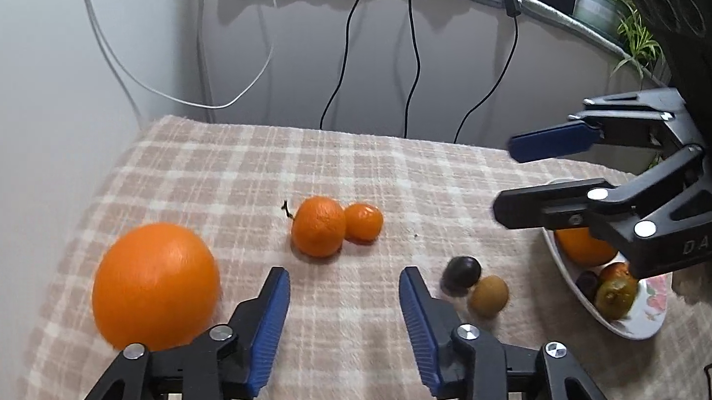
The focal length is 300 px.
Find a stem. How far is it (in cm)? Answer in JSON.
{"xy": [286, 209], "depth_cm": 21.6}
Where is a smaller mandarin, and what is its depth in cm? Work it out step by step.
Position in the image: (363, 221)
Edge pixels: (363, 203), (363, 244)
Apparent size = 244 − 203 = 41 px
Real size ≈ 2.8 cm
Distance = focal length × real size / apparent size = 300 × 2.8 / 41 = 20.5 cm
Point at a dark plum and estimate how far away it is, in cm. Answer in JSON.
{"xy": [460, 272], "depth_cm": 17.5}
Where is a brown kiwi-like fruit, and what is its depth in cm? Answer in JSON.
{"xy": [489, 295], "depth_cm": 16.3}
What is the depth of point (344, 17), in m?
0.375
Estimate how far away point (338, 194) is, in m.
0.237
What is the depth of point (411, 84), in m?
0.455
